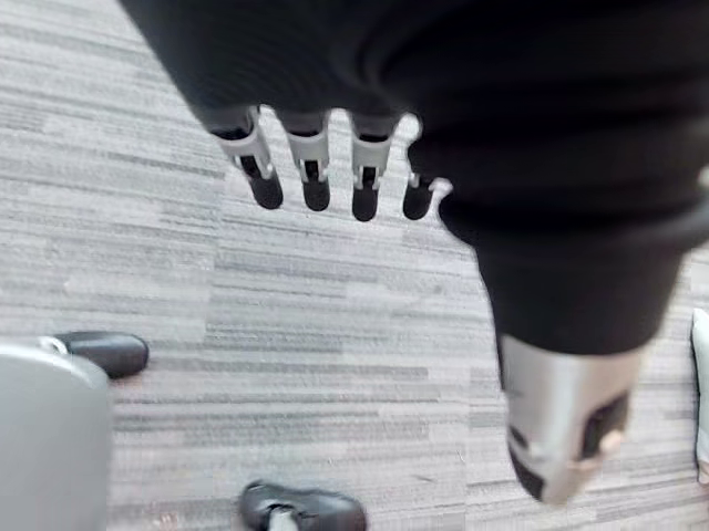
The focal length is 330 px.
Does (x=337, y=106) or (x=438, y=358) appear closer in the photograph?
(x=337, y=106)

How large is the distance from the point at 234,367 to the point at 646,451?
853 mm

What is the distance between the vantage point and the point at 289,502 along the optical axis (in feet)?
1.55

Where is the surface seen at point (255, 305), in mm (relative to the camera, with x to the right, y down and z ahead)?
(-170, 47, 527)

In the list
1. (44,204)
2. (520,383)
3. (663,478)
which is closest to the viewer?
(520,383)

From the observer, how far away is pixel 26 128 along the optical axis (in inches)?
18.55

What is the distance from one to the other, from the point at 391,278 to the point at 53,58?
0.62m

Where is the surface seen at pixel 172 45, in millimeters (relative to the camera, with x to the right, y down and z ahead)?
(-35, -42, 62)

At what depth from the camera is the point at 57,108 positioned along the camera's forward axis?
19.10 inches

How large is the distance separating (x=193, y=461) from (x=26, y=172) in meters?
0.47

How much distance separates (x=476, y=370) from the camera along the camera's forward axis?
0.61 metres

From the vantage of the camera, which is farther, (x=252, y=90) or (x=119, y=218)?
(x=119, y=218)

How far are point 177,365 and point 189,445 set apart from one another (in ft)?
0.38

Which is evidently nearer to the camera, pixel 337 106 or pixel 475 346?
pixel 337 106

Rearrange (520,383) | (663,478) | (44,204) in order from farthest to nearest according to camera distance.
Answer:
(663,478)
(44,204)
(520,383)

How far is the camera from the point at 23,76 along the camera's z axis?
0.48 m

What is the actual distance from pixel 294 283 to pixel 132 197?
0.27m

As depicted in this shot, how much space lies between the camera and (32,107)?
477mm

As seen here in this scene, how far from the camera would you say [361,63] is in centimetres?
5.1

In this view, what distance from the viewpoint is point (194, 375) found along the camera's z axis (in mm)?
490

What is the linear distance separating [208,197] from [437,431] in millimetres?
543

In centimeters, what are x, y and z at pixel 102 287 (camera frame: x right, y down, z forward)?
(-36.7, 1.6, 47.2)

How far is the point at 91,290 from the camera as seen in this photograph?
468mm
